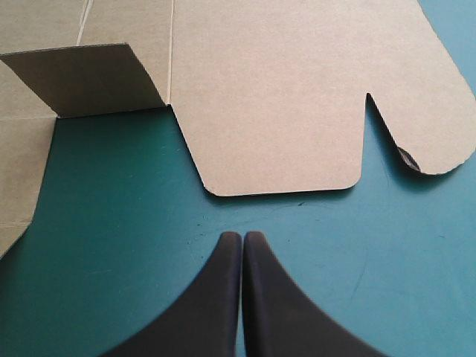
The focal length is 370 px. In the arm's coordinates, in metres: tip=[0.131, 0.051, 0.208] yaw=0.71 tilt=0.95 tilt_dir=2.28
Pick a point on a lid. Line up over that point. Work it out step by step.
Lid: pixel (297, 89)
Where the gripper would land: (235, 329)
Offset right in the picture ≈ 0.055 m
Offset up in the picture ≈ 0.208 m
Picture right, in the arm's axes = (cos(yaw), sin(yaw)) = (cos(0.71), sin(0.71)) = (0.758, 0.652)
Picture up, in the arm's axes = (-sin(yaw), cos(yaw)) = (-0.652, 0.758)
Move = offset right × picture right + offset up × picture up = 0.055 × (0.758, 0.652) + 0.208 × (-0.652, 0.758) = (-0.094, 0.194) m
New position = tip + move = (0.131, 0.051) + (-0.094, 0.194) = (0.037, 0.245) m
Distance to move = √((-0.094)² + 0.194²) = 0.216 m
Lined up to begin with (within 0.02 m)? 0.216 ≥ 0.02, so no
